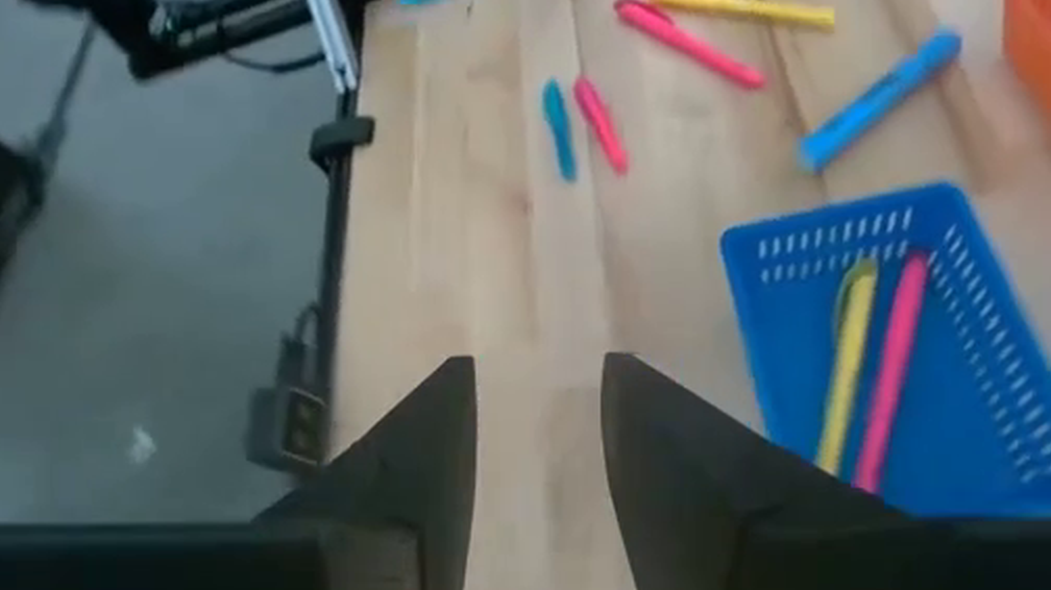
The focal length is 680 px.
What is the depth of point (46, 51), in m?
2.594
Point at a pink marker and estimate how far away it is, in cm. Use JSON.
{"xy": [899, 367], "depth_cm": 33.4}
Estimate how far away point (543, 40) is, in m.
0.543
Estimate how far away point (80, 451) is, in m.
1.604
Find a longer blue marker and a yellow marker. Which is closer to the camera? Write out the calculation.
Longer blue marker: at (883, 96), depth ≈ 39.9 cm
Yellow marker: at (745, 7), depth ≈ 47.5 cm
Comparison: 39.9 < 47.5
Closer: longer blue marker
